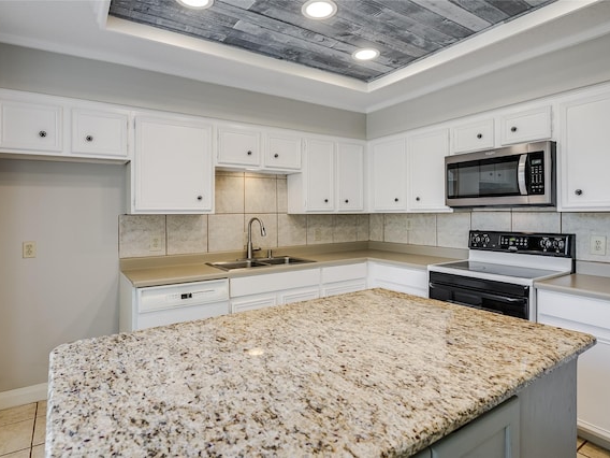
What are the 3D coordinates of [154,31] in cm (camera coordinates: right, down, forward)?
(-90, -117, 226)

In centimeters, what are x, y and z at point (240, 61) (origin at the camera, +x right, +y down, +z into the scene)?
(-44, -114, 258)

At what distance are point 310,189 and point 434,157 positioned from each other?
42.5 inches

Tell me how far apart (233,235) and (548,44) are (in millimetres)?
2630

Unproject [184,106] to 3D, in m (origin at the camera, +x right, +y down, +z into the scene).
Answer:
(-0.88, -0.89, 2.76)

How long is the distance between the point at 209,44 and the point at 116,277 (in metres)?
1.78

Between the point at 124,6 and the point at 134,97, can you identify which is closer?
the point at 124,6

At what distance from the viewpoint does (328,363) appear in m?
1.02

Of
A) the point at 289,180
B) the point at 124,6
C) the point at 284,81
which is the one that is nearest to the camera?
the point at 124,6

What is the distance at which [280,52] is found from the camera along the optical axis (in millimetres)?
2627

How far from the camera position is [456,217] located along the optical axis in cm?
331

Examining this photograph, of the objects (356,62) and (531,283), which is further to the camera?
(356,62)

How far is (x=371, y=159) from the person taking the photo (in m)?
3.75

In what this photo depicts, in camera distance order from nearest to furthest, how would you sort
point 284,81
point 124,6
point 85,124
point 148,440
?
1. point 148,440
2. point 124,6
3. point 85,124
4. point 284,81

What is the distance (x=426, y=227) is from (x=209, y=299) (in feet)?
6.91

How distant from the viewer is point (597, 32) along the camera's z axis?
7.08ft

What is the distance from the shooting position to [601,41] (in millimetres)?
2171

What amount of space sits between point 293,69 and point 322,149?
0.83 meters

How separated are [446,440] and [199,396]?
0.54 meters

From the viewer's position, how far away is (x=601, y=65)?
217 cm

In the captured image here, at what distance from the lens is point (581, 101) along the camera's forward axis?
7.45ft

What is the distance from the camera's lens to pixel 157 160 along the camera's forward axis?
2632mm

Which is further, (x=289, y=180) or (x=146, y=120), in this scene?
(x=289, y=180)
